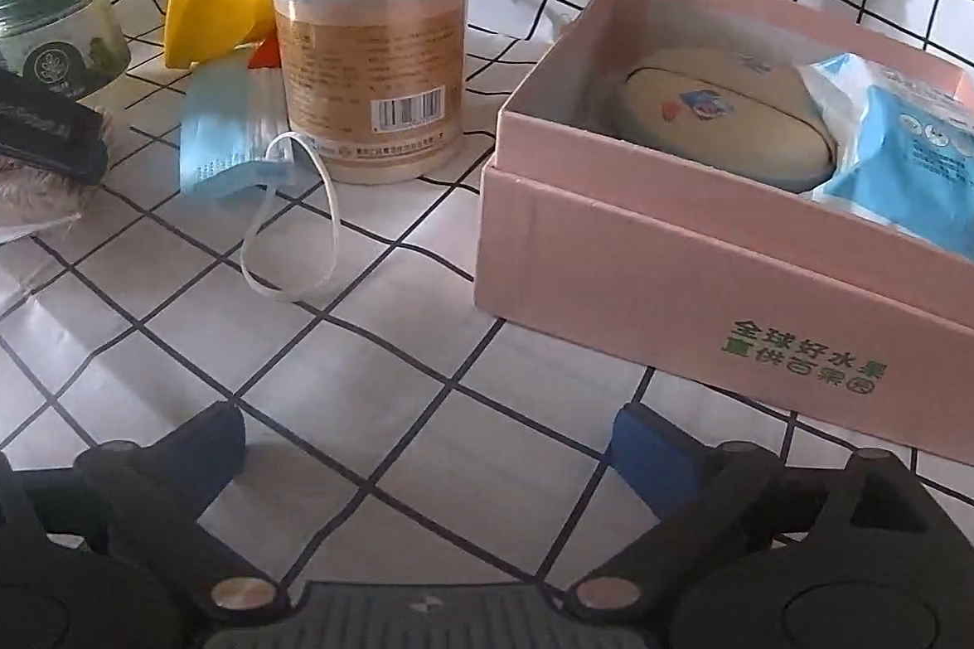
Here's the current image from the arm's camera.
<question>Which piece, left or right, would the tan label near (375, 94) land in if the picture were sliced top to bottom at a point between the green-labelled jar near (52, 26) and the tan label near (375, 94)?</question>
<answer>Right</answer>
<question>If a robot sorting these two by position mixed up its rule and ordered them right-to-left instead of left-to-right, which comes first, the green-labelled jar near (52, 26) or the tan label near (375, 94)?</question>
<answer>The tan label</answer>
